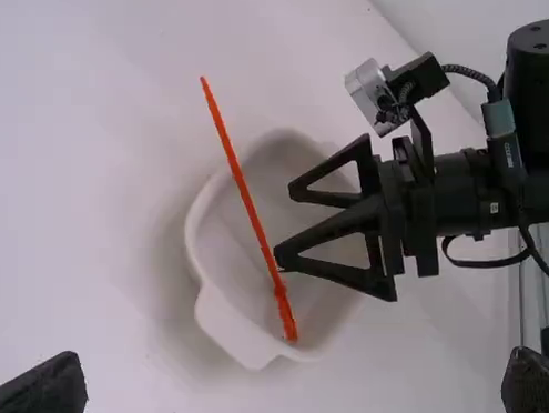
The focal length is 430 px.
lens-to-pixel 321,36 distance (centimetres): 60.4
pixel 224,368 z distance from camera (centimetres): 28.7
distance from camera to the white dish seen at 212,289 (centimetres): 26.2
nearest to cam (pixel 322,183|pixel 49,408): pixel 49,408
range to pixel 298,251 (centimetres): 27.1
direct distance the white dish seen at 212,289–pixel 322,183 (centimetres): 17.6
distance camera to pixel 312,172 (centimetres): 35.1
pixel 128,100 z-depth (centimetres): 34.7
